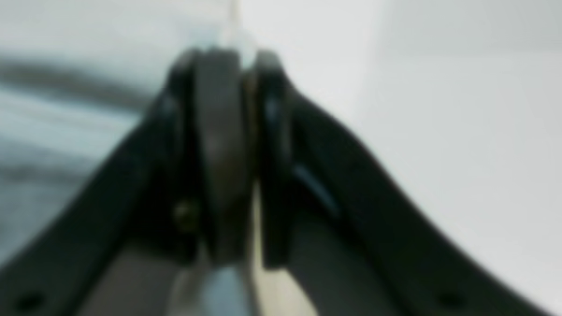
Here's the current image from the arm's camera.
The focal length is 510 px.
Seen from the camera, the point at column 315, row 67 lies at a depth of twenty-two centimetres.
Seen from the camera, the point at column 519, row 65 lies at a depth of twenty-three centimetres.
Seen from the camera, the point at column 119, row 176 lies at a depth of eight centimetres.
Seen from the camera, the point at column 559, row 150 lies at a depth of twenty-two centimetres.
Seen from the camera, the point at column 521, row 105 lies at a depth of twenty-three centimetres.
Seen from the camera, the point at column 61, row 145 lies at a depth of eighteen centimetres.
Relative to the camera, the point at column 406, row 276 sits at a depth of six centimetres.
